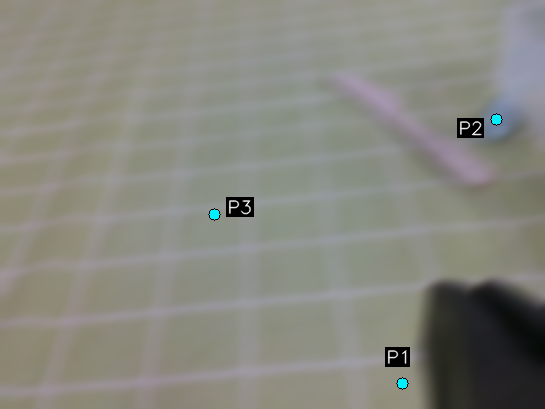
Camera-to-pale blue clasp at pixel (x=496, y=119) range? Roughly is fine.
roughly 14 inches

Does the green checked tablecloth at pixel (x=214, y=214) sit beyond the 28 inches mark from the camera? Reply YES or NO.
NO

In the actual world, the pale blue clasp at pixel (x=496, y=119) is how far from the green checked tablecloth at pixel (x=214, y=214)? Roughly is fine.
roughly 8 inches

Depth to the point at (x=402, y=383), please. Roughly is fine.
roughly 9 inches

